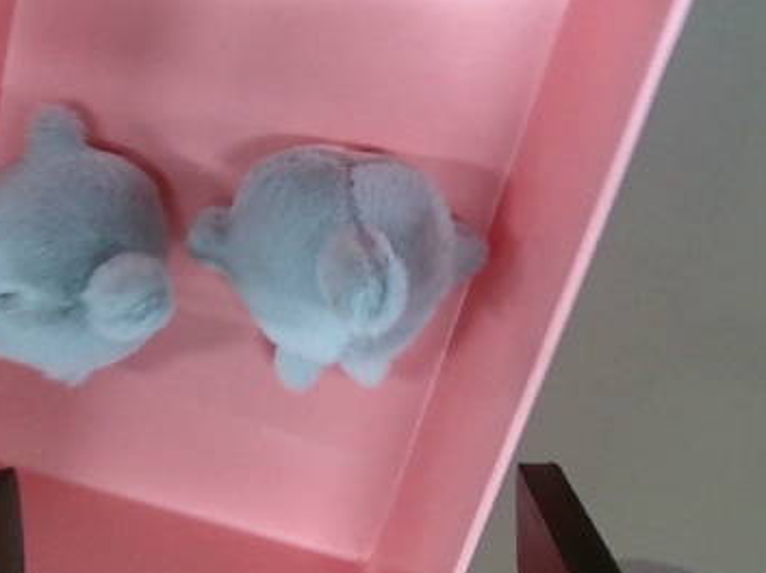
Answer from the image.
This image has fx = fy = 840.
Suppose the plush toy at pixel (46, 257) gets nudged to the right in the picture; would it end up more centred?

yes

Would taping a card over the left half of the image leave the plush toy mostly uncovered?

no

